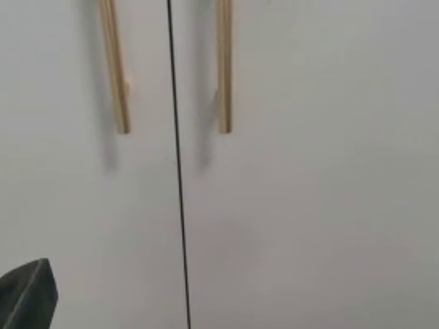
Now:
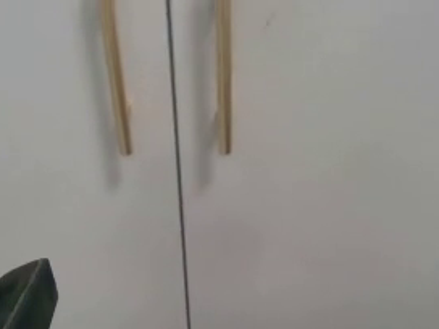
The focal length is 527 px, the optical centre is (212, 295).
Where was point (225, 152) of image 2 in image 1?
[225, 133]
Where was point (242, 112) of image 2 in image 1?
[243, 90]
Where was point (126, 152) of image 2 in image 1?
[124, 133]
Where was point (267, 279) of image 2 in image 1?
[268, 266]
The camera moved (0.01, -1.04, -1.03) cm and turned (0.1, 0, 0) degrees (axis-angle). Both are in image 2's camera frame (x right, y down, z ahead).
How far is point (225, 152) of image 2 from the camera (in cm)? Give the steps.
Match in image 1: (225, 133)
Lens distortion: small
Without the rotation = (225, 133) rotated by (-0.1, 0, 0) degrees = (225, 134)
Parallax in y = 134 - 152 = -18 px
Pixels from centre = 134 - 295 = -161 px
Depth = (focal length · move down - pixels from centre · move ahead) / parallax = (527 · (-1.04) - (-161) · (-1.03)) / (-18) = (-548.08 - 165.83) / (-18) = -713.91 / (-18) = 39.7 cm
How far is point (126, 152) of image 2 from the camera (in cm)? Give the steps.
Match in image 1: (124, 133)
Lens distortion: small
Without the rotation = (124, 133) rotated by (-0.1, 0, 0) degrees = (124, 134)
Parallax in y = 134 - 152 = -18 px
Pixels from centre = 134 - 295 = -161 px
Depth = (focal length · move down - pixels from centre · move ahead) / parallax = (527 · (-1.04) - (-161) · (-1.03)) / (-18) = (-548.08 - 165.83) / (-18) = -713.91 / (-18) = 39.7 cm
